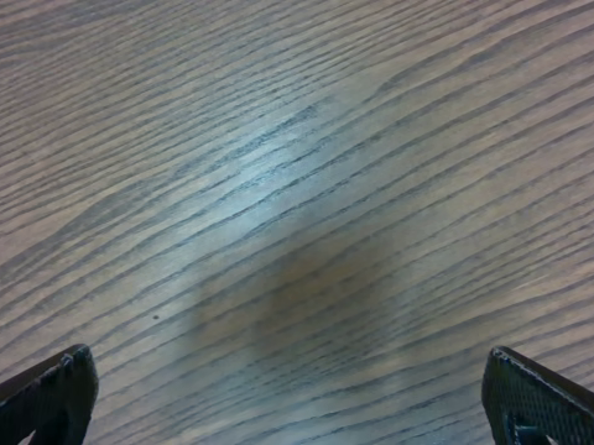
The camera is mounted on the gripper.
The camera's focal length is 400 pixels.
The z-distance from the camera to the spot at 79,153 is 19 centimetres.
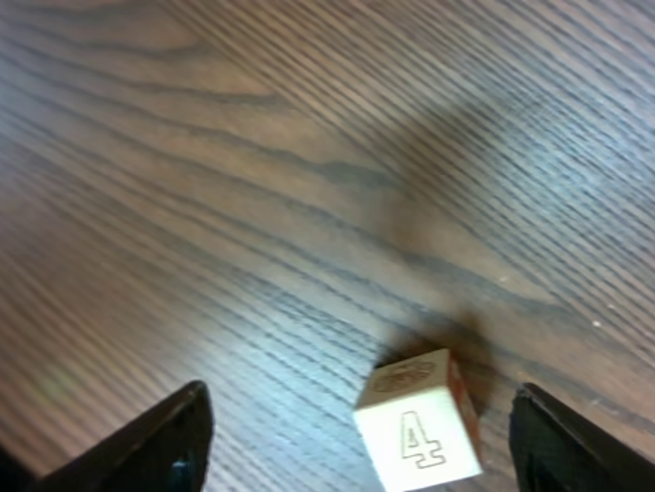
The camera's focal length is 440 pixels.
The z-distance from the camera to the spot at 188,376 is 18 centimetres.
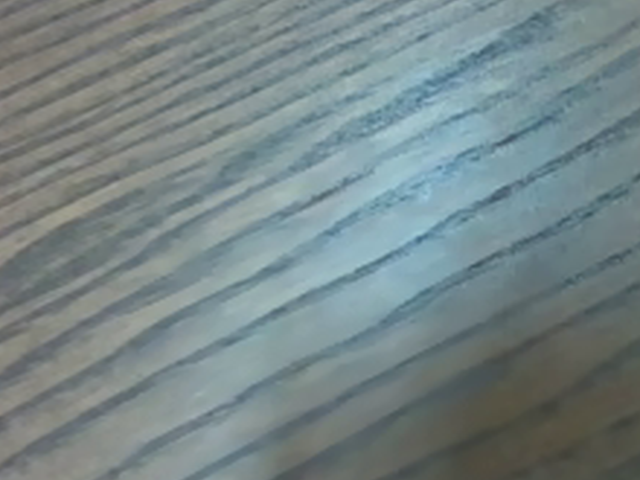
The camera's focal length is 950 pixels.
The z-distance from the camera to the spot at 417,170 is 19 centimetres.
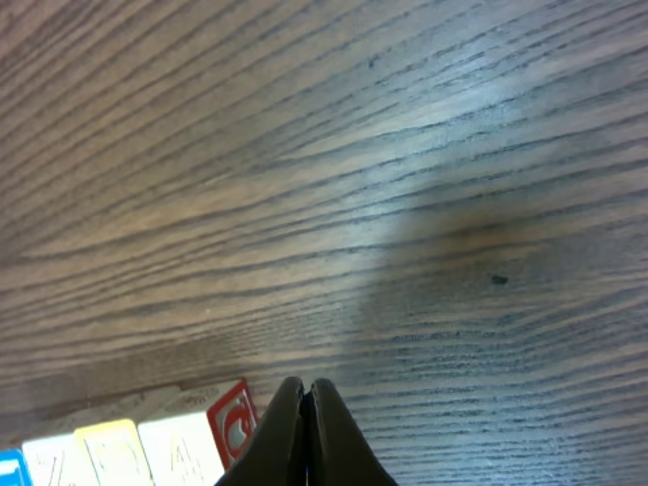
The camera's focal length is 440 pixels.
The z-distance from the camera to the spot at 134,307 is 18 centimetres.
